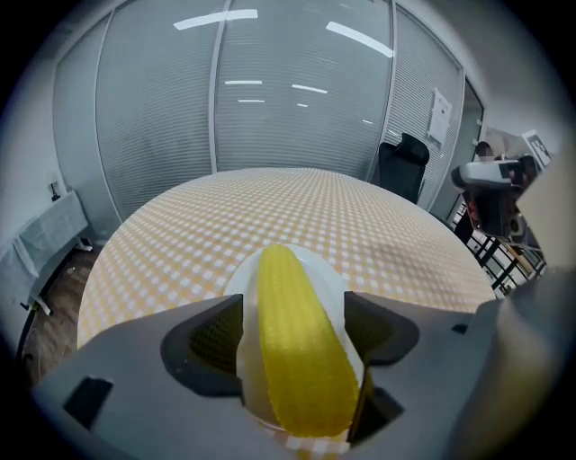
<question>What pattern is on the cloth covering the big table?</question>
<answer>It has a checkered pattern of pale orange and white.</answer>
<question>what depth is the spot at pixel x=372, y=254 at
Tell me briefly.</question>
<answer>8.2 inches.</answer>
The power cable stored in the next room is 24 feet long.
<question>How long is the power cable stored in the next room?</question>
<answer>24 feet</answer>
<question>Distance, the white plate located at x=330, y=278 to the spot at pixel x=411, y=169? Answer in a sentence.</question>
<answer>The distance is about 45.4 inches.</answer>
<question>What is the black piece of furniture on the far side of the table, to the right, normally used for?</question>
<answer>Sitting on</answer>
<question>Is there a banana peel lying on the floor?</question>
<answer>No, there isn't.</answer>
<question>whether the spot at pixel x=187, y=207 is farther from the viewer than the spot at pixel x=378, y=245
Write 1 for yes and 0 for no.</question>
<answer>1</answer>
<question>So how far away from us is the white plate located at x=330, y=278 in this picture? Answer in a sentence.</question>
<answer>I'd estimate 5.9 inches.</answer>
